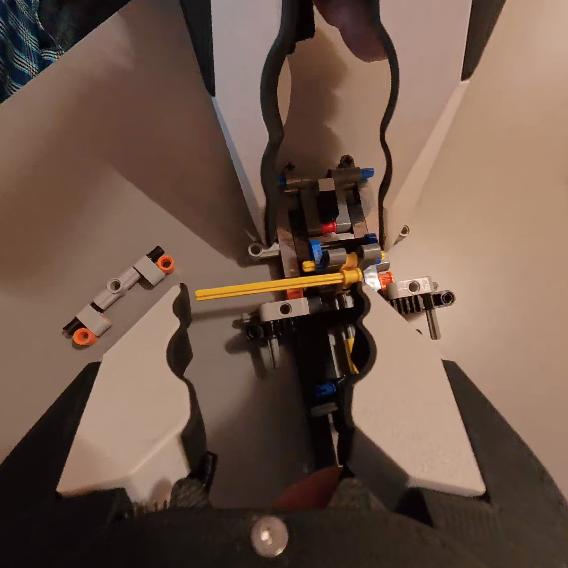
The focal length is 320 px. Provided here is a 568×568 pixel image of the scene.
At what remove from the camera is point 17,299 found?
0.148m

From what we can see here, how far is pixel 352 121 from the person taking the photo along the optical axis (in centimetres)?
20.3

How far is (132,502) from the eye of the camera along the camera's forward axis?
57 millimetres

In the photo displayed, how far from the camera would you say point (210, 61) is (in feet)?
0.396

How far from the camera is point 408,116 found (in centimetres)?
11.4

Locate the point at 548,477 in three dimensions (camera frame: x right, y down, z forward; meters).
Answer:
(0.051, 0.038, 0.060)

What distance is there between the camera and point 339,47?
0.713 ft

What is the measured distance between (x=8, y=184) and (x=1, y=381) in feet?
0.326

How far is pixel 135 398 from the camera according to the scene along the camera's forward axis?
73 mm

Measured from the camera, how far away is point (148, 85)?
192mm

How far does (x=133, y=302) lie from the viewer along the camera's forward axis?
0.155 m

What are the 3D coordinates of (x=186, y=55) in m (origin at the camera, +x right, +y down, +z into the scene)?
(-0.058, -0.132, 0.201)

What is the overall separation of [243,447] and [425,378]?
9.6 cm

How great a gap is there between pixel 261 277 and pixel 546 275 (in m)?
0.163

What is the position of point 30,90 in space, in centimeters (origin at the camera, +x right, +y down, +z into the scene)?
(-13.9, -10.3, 18.1)

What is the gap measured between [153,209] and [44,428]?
0.127 m

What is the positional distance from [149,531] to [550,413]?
0.203 meters

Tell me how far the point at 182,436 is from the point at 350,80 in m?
0.222
